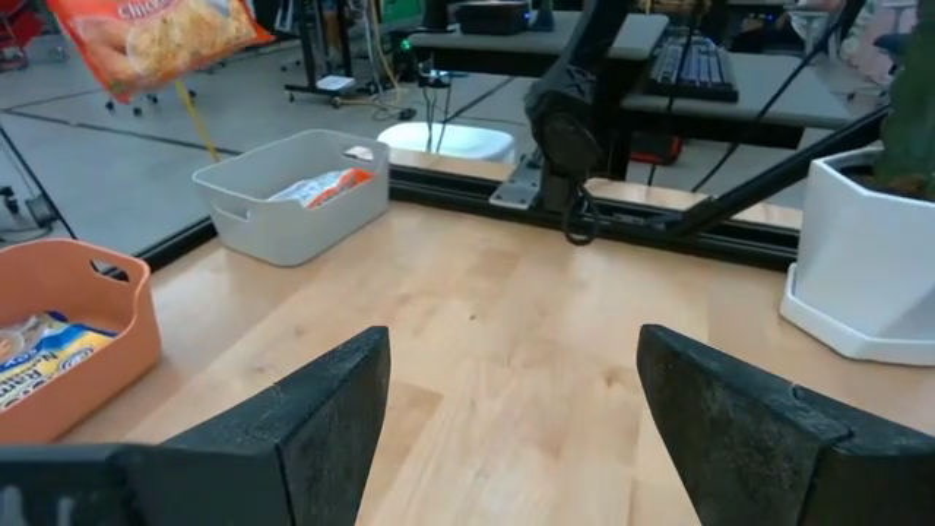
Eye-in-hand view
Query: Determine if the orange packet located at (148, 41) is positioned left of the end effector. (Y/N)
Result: Y
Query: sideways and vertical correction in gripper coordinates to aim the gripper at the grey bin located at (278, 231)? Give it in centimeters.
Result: 20.5 centimetres to the left, 7.3 centimetres down
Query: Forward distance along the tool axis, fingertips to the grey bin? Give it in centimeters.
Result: 36.2 centimetres
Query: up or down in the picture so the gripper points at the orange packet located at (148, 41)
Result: up
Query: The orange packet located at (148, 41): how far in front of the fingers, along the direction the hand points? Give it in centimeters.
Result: 30.7 centimetres
